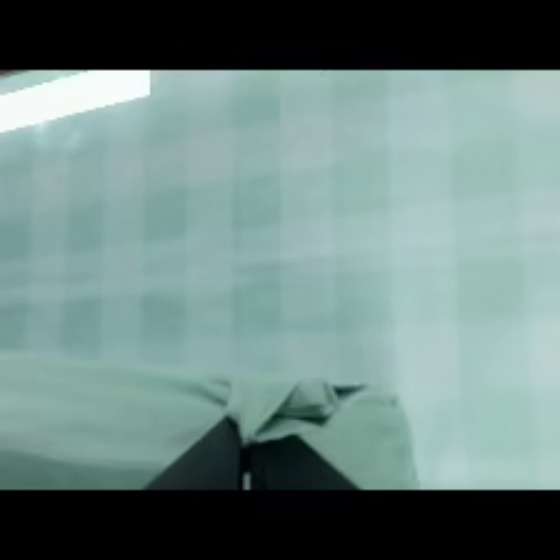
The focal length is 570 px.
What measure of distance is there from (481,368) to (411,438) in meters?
0.062

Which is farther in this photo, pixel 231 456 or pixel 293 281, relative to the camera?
pixel 293 281

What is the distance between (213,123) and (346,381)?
227 millimetres

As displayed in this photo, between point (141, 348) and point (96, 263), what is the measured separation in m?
0.087

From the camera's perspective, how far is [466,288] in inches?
14.37

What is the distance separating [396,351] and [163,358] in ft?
0.576

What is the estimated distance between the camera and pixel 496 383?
0.350m

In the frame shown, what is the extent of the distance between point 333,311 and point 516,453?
0.464ft

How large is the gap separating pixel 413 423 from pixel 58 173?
36.4 cm

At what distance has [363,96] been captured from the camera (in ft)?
1.337

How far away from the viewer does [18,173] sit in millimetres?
529

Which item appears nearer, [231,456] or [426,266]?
[231,456]

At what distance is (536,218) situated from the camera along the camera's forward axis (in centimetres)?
35.5

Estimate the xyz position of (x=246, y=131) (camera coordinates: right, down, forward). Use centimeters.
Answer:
(0.2, -13.9, 44.1)

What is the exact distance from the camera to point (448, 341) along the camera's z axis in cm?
36.4

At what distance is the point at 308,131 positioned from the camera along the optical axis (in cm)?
42.1

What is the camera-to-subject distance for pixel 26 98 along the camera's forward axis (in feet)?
1.746

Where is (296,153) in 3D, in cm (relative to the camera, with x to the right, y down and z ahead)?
(3.9, -11.6, 42.2)

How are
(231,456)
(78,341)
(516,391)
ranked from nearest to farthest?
1. (231,456)
2. (516,391)
3. (78,341)

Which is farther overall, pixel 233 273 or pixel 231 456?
pixel 233 273

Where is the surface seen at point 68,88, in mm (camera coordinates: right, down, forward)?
(-156, -199, 513)

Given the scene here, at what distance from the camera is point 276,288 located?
1.362ft

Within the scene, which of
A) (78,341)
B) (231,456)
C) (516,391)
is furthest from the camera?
(78,341)
